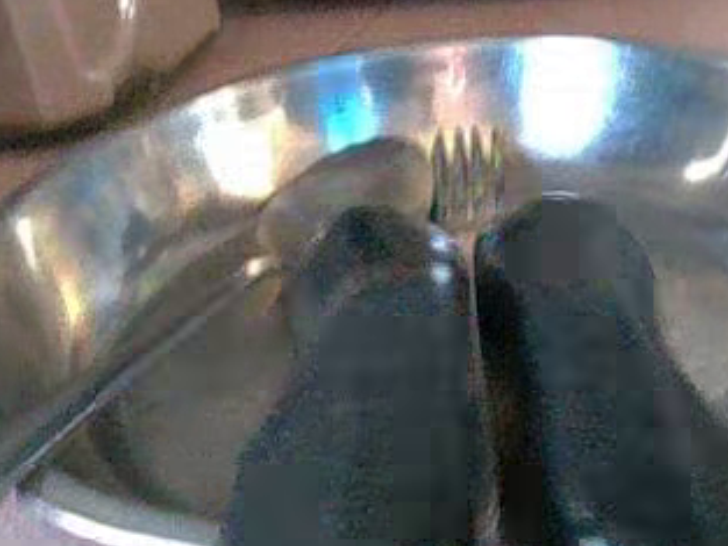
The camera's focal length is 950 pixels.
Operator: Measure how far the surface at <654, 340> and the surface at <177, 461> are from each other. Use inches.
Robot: 4 in
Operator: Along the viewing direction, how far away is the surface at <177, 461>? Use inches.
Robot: 7 in
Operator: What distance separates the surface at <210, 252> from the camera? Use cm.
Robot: 22 cm
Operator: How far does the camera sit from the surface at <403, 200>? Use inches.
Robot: 9 in
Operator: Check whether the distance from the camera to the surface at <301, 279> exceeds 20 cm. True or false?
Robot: False
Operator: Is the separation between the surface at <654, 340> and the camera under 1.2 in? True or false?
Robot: False
